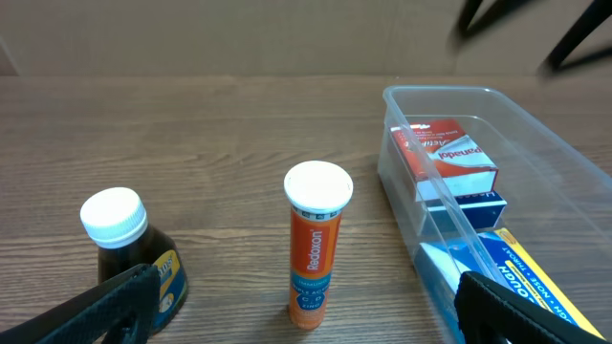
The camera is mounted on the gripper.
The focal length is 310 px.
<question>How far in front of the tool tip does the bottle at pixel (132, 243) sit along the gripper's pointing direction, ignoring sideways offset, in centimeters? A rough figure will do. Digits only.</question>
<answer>7</answer>
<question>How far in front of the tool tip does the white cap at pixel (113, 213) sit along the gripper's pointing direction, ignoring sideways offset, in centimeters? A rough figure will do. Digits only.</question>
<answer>7</answer>
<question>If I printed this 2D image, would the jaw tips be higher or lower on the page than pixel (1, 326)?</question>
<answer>higher</answer>
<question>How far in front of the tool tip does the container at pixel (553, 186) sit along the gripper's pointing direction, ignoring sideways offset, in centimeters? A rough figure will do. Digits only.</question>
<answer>17</answer>
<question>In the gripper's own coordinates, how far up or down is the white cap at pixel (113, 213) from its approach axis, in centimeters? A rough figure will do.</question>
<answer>2 down</answer>
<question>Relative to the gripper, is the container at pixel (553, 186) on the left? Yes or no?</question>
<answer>no</answer>
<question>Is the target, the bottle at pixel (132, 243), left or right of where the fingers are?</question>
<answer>left</answer>
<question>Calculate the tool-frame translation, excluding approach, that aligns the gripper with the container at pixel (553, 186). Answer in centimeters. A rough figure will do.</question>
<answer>22 right and 6 down</answer>
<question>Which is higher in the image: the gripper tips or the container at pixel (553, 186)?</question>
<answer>the container at pixel (553, 186)</answer>
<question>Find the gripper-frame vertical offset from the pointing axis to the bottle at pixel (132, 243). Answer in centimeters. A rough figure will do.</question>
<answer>4 down</answer>
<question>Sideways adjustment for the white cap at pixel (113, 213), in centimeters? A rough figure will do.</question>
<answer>10 left</answer>
